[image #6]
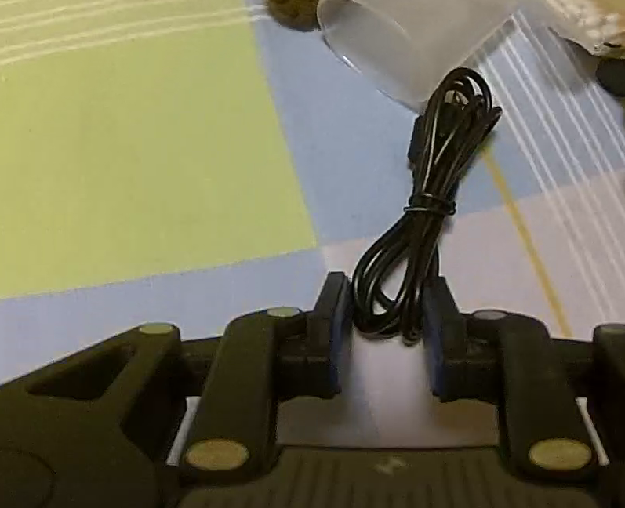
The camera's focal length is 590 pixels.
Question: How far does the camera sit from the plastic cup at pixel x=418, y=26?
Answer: 192 millimeters

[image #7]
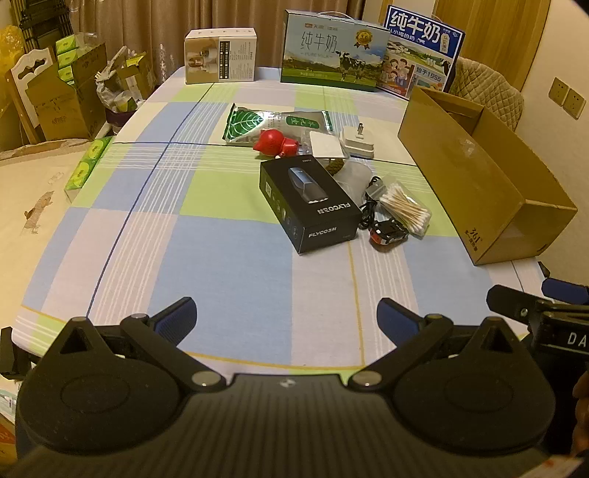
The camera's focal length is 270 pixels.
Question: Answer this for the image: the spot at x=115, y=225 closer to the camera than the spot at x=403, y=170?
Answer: yes

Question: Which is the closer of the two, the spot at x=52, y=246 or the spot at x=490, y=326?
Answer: the spot at x=490, y=326

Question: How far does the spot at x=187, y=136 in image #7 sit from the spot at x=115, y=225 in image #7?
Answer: 224 millimeters

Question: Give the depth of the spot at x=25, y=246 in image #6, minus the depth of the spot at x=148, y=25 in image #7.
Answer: -906 millimeters

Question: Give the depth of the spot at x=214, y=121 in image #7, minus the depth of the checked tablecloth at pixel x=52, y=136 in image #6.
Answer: 298 millimeters

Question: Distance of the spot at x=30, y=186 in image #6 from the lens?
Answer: 187 millimeters

